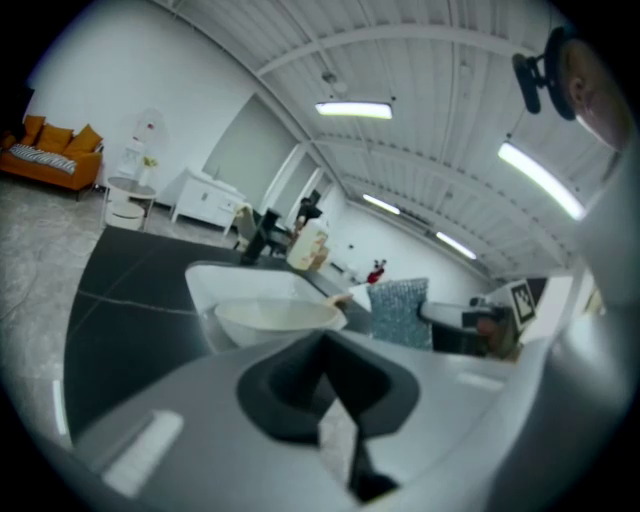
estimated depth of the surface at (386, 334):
6.9 inches
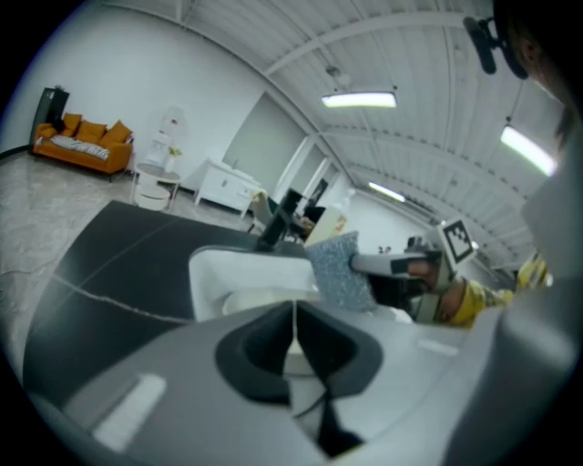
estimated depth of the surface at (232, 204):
96.9 inches
